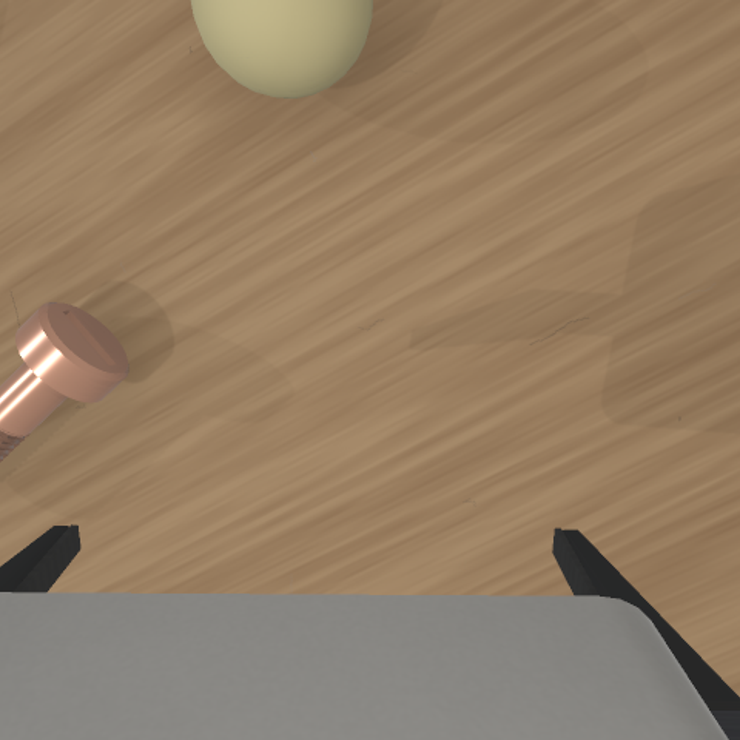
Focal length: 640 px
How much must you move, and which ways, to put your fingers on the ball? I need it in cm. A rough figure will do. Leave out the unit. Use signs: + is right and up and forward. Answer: (-1, +11, +8)
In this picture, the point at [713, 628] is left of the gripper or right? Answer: right
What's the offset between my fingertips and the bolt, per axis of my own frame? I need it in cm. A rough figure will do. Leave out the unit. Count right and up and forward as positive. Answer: (-11, +0, +9)
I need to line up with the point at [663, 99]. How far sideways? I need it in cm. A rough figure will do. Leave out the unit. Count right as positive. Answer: +11
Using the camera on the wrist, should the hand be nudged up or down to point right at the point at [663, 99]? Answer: up
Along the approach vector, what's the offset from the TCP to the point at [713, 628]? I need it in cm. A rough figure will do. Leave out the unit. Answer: 7
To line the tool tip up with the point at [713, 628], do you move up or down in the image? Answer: down
